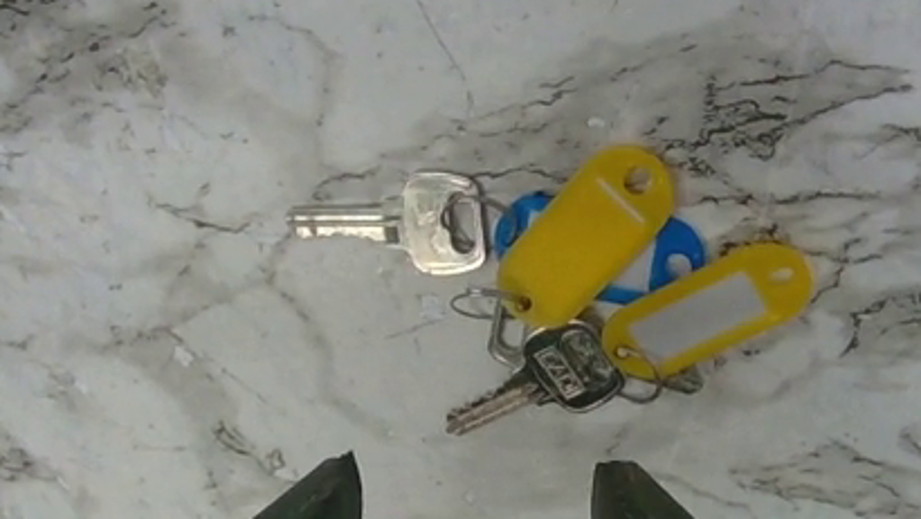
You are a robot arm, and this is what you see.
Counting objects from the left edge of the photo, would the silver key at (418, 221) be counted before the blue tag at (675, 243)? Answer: yes
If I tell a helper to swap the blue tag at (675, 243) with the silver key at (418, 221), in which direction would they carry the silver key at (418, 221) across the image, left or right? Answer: right
